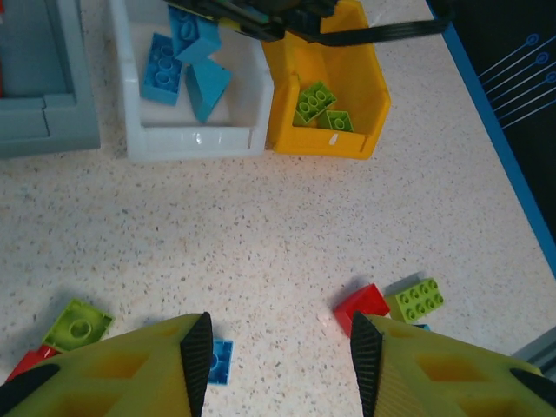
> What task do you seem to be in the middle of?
I seem to be sorting toy blocks into bins by colour.
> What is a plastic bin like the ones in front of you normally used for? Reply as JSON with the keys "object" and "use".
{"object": "plastic bin", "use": "holding and sorting small items"}
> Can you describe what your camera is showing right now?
My camera shows a speckled tabletop with red, green and blue toy blocks scattered near my gripper fingers, and grey, white and yellow bins farther away, some holding blocks.
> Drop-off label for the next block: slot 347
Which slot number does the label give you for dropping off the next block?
The label gives slot 347 for the next block.
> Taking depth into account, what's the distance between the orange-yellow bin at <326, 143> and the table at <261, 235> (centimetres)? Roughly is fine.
about 12 centimetres
